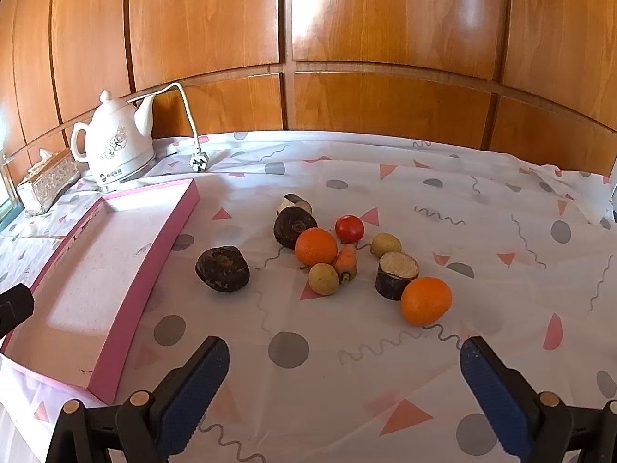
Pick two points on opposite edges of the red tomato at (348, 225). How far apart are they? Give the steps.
Physical size ≈ 2.9 cm
Edge pixels: (345, 215), (354, 242)
Size in pixels = sqrt((354 - 345)^2 + (242 - 215)^2) = 28 px
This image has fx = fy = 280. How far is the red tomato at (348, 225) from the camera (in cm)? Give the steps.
Depth = focal length * physical size / size in pixels = 280 * 2.9 / 28 = 29.0 cm
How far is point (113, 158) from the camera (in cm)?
37.2
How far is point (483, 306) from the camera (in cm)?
22.8
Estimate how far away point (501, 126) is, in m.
0.443
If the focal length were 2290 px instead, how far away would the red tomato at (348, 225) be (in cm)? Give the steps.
Depth = focal length * physical size / size in pixels = 2290 * 2.9 / 28 = 237.2 cm
